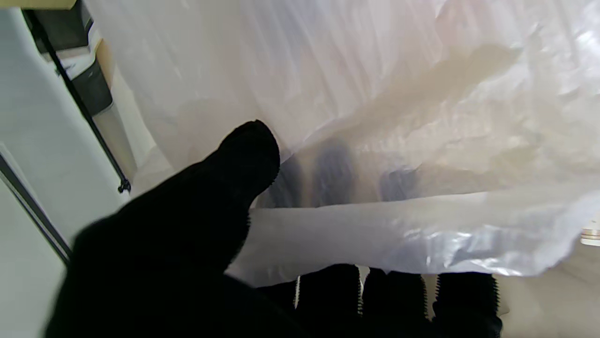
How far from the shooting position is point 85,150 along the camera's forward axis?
914mm
